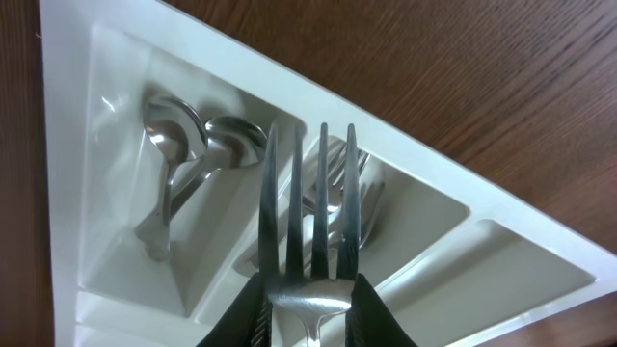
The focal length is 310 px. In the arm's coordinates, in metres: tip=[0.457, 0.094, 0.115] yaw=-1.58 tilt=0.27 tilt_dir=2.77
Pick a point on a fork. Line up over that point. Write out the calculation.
Fork: at (315, 297)
Spot straight below the gripper: (305, 287)
Offset right in the image ≈ 0.003 m
Offset up in the image ≈ 0.003 m
Image right, in the arm's axes = (cos(yaw), sin(yaw)) = (cos(-1.58), sin(-1.58)) = (-0.009, -1.000)
Image up, in the arm's axes = (-sin(yaw), cos(yaw)) = (1.000, -0.009)
Move = offset right × image right + offset up × image up = 0.003 × (-0.009, -1.000) + 0.003 × (1.000, -0.009) = (0.003, -0.003) m
New position = tip + move = (0.457, 0.094) + (0.003, -0.003) = (0.460, 0.091) m
Distance to move = √(0.003² + (-0.003)²) = 0.004 m
Lined up before the move (within 0.02 m)? 0.004 < 0.02, so yes
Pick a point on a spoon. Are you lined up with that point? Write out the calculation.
Spoon: at (172, 121)
Spot straight below the gripper: (305, 287)
Offset right in the image ≈ -0.089 m
Offset up in the image ≈ -0.006 m (measured in the arm's xy plane; from this camera angle, the point appears above the landing spot)
Image right, in the arm's axes = (cos(yaw), sin(yaw)) = (cos(-1.58), sin(-1.58)) = (-0.009, -1.000)
Image up, in the arm's axes = (-sin(yaw), cos(yaw)) = (1.000, -0.009)
Move = offset right × image right + offset up × image up = -0.089 × (-0.009, -1.000) + (-0.006) × (1.000, -0.009) = (-0.005, 0.089) m
New position = tip + move = (0.457, 0.094) + (-0.005, 0.089) = (0.452, 0.183) m
Distance to move = √((-0.005)² + 0.089²) = 0.089 m
Lined up (within 0.02 m)? 0.089 ≥ 0.02, so no
